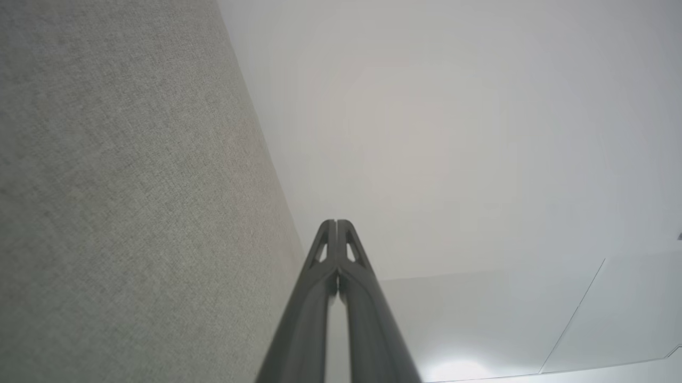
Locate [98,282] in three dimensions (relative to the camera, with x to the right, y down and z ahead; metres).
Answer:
(-0.123, 0.052, 0.126)

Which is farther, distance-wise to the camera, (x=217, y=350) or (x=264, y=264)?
(x=264, y=264)

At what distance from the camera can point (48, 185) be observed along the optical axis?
11.0 centimetres

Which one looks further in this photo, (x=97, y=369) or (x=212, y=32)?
(x=212, y=32)

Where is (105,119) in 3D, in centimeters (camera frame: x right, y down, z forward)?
(-13.2, -3.4, 14.1)

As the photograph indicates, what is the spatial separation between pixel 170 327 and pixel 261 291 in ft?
0.438

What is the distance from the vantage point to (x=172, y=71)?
0.666ft

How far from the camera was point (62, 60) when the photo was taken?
122 mm

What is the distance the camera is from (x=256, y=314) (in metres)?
0.276

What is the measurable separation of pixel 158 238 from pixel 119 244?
27mm

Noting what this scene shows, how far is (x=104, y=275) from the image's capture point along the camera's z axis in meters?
0.130

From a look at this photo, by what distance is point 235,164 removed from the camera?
0.280 metres

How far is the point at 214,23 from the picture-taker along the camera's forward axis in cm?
29.3

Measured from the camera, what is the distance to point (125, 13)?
0.164 meters

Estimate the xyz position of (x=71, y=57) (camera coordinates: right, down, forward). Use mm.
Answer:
(-138, -64, 127)

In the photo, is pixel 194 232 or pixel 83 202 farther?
pixel 194 232

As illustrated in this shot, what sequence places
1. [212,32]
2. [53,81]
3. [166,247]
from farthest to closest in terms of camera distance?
[212,32] → [166,247] → [53,81]

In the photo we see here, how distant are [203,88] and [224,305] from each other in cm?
19.8

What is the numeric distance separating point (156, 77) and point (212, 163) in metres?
0.080

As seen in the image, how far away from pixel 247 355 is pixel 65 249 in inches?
7.76

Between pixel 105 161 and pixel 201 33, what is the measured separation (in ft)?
0.596

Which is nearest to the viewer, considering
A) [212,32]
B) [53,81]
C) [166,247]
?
[53,81]

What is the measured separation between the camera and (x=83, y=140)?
12.8cm
